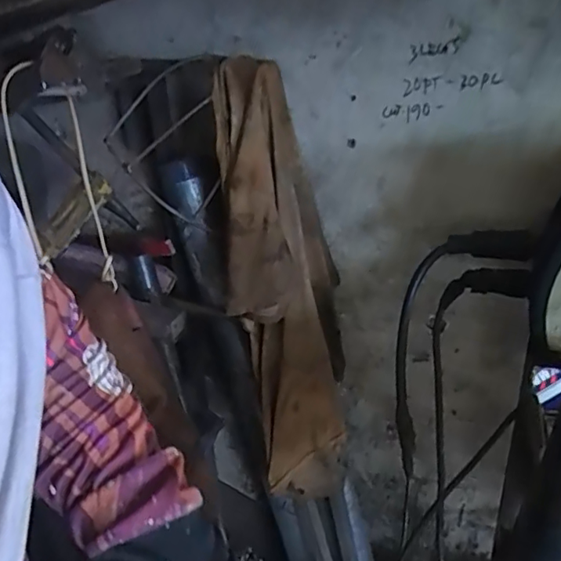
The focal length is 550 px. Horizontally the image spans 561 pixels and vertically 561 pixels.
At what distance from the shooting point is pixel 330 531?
3.290 ft

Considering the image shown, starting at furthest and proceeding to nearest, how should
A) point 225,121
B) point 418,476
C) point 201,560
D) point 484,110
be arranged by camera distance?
point 418,476, point 484,110, point 225,121, point 201,560

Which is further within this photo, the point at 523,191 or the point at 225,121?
the point at 523,191

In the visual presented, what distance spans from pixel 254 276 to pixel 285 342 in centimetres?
15.4

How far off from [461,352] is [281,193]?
44.6cm

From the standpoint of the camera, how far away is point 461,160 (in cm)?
83.1

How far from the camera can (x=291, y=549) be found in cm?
109.9

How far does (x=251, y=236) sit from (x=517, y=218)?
17.10 inches

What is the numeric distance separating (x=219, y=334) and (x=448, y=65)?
1.795 ft

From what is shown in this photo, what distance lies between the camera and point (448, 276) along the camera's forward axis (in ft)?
2.799

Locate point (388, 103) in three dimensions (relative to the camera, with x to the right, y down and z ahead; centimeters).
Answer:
(15.6, -25.7, 80.1)

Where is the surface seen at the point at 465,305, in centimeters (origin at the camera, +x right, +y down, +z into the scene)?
(28.7, 3.8, 85.8)

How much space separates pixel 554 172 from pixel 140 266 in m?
0.655

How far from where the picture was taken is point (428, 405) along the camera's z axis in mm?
1002

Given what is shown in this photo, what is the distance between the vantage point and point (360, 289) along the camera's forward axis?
96.6cm

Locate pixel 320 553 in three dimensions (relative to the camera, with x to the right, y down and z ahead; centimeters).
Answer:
(7.5, 50.8, 102.6)

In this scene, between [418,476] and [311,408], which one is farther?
[418,476]

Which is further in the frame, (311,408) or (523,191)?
(311,408)

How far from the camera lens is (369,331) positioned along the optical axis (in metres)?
0.970

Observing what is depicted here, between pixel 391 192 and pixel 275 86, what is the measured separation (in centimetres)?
29.3

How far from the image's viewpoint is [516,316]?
805 mm

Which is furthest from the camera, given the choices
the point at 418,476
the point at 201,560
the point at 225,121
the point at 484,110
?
the point at 418,476

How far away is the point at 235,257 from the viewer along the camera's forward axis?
74.8 cm
